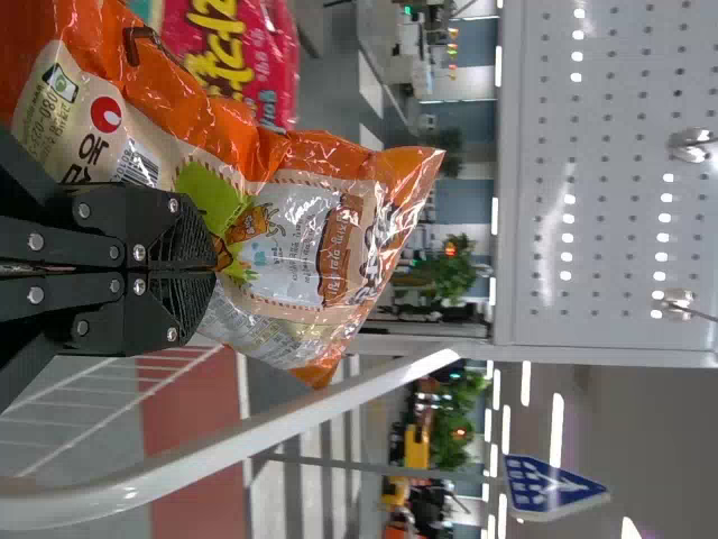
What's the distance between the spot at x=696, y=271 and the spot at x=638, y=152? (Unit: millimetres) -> Approx. 107 millimeters.
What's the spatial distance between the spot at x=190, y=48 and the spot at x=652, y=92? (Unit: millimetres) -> Approx. 355 millimeters.
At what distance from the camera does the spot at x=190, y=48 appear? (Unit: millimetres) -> Approx. 327 millimeters.
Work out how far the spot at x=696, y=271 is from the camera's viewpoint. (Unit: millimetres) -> Approx. 353 millimeters.
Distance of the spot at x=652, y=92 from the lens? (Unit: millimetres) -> Approx. 341 millimeters.
